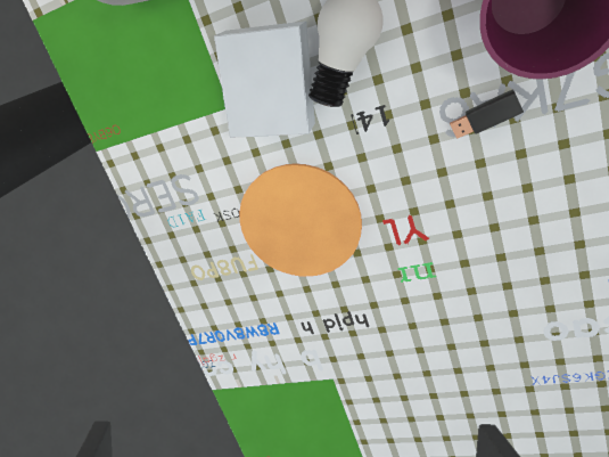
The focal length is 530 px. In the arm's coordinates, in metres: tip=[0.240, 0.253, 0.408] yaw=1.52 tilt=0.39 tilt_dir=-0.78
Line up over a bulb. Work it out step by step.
Bulb: pixel (344, 42)
Going straight down, the gripper lands at: (378, 109)
Error right in the image ≈ -0.024 m
Error up in the image ≈ 0.052 m
Image right, in the arm's axes = (cos(yaw), sin(yaw)) = (cos(1.52), sin(1.52)) = (0.051, 0.999)
Image up, in the arm's axes = (-sin(yaw), cos(yaw)) = (-0.999, 0.051)
Move = error right × image right + error up × image up = -0.024 × (0.051, 0.999) + 0.052 × (-0.999, 0.051) = (-0.053, -0.021) m
New position = tip + move = (0.240, 0.253) + (-0.053, -0.021) = (0.187, 0.232) m
Length of the move = √((-0.053)² + (-0.021)²) = 0.057 m
Lined up already (within 0.02 m)? 0.057 ≥ 0.02, so no
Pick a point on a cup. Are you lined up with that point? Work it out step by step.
Cup: pixel (548, 13)
Going straight down, the gripper lands at: (378, 109)
Error right in the image ≈ 0.096 m
Error up in the image ≈ 0.069 m
Image right, in the arm's axes = (cos(yaw), sin(yaw)) = (cos(1.52), sin(1.52)) = (0.051, 0.999)
Image up, in the arm's axes = (-sin(yaw), cos(yaw)) = (-0.999, 0.051)
Move = error right × image right + error up × image up = 0.096 × (0.051, 0.999) + 0.069 × (-0.999, 0.051) = (-0.064, 0.099) m
New position = tip + move = (0.240, 0.253) + (-0.064, 0.099) = (0.176, 0.352) m
Length of the move = √((-0.064)² + 0.099²) = 0.118 m
Lined up (within 0.02 m)? 0.118 ≥ 0.02, so no
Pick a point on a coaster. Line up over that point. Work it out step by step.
Coaster: pixel (301, 220)
Going straight down, the gripper lands at: (378, 109)
Error right in the image ≈ -0.052 m
Error up in the image ≈ -0.097 m
Image right, in the arm's axes = (cos(yaw), sin(yaw)) = (cos(1.52), sin(1.52)) = (0.051, 0.999)
Image up, in the arm's axes = (-sin(yaw), cos(yaw)) = (-0.999, 0.051)
Move = error right × image right + error up × image up = -0.052 × (0.051, 0.999) + (-0.097) × (-0.999, 0.051) = (0.094, -0.057) m
New position = tip + move = (0.240, 0.253) + (0.094, -0.057) = (0.334, 0.196) m
Length of the move = √(0.094² + (-0.057)²) = 0.110 m
Lined up already (within 0.02 m)? 0.110 ≥ 0.02, so no
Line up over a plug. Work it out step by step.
Plug: pixel (487, 114)
Going straight down, the gripper lands at: (378, 109)
Error right in the image ≈ 0.073 m
Error up in the image ≈ 0.004 m
Image right, in the arm's axes = (cos(yaw), sin(yaw)) = (cos(1.52), sin(1.52)) = (0.051, 0.999)
Image up, in the arm's axes = (-sin(yaw), cos(yaw)) = (-0.999, 0.051)
Move = error right × image right + error up × image up = 0.073 × (0.051, 0.999) + 0.004 × (-0.999, 0.051) = (0.000, 0.073) m
New position = tip + move = (0.240, 0.253) + (0.000, 0.073) = (0.240, 0.326) m
Length of the move = √(0.000² + 0.073²) = 0.073 m
Lined up already (within 0.02 m)? 0.073 ≥ 0.02, so no
